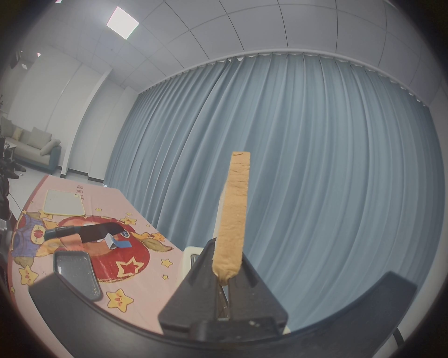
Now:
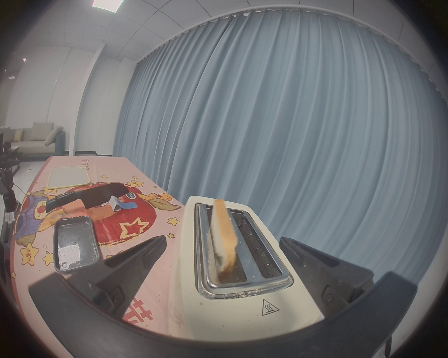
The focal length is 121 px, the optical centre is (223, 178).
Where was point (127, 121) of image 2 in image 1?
[122, 149]
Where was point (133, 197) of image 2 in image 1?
[127, 236]
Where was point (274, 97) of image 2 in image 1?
[261, 140]
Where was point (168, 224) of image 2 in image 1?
[161, 265]
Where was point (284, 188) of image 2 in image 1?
[273, 227]
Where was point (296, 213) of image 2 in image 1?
[285, 249]
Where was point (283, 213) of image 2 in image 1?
[273, 251]
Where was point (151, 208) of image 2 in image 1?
[144, 248]
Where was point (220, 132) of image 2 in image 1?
[211, 172]
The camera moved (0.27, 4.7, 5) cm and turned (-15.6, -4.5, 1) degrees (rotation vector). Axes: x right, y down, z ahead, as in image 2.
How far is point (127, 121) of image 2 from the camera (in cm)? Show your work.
Same point in image 1: (122, 149)
Lens distortion: too large to triangulate
Depth ≈ 206.5 cm
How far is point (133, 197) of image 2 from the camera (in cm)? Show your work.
Same point in image 1: (127, 236)
Lens distortion: too large to triangulate
Depth ≈ 39.2 cm
